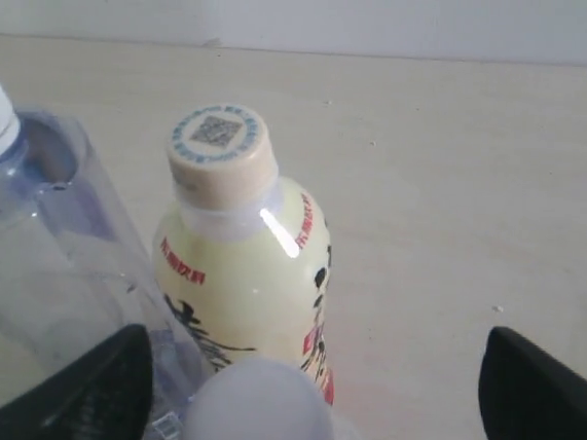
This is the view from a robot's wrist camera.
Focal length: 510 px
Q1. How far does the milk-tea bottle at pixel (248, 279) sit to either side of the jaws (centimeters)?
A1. Left: 2.3 cm

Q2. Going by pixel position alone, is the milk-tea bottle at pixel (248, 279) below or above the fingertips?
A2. Above

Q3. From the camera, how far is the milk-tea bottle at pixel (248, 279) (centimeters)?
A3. Roughly 15.9 cm

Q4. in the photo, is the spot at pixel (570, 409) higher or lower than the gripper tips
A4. Lower

